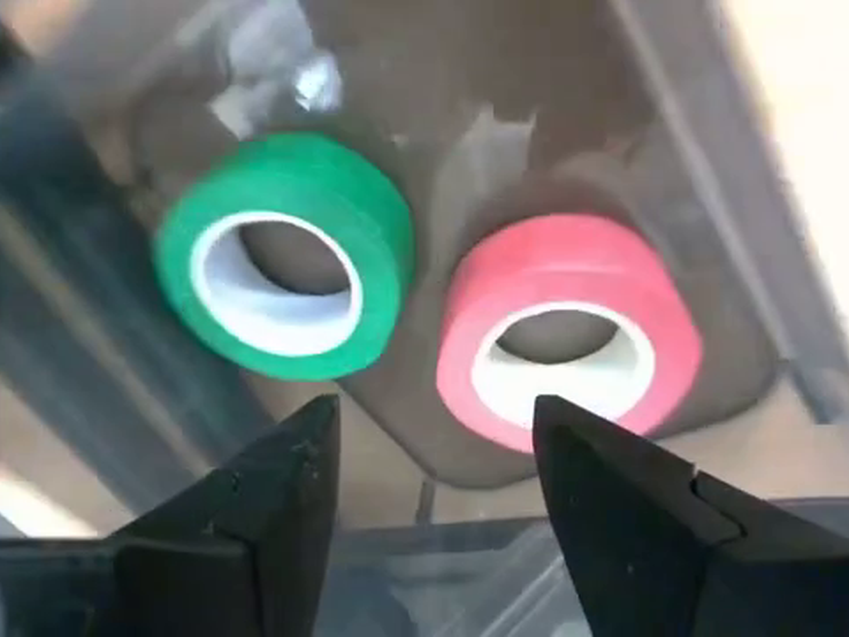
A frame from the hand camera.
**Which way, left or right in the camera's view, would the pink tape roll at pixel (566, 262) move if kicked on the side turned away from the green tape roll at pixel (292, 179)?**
left

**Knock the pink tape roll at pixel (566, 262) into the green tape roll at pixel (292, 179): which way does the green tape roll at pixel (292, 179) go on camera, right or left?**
left

